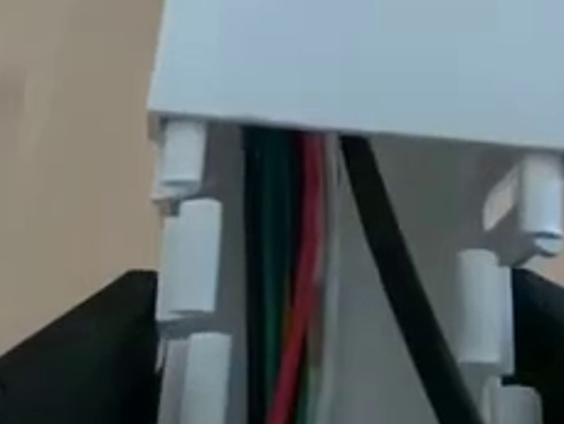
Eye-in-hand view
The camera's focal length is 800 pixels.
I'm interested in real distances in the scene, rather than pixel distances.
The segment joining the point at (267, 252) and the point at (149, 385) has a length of 2.1 cm.
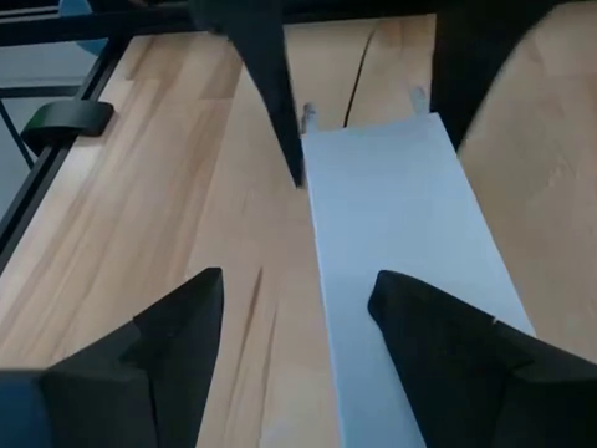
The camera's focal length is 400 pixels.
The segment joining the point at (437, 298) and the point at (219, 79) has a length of 21.4 cm.
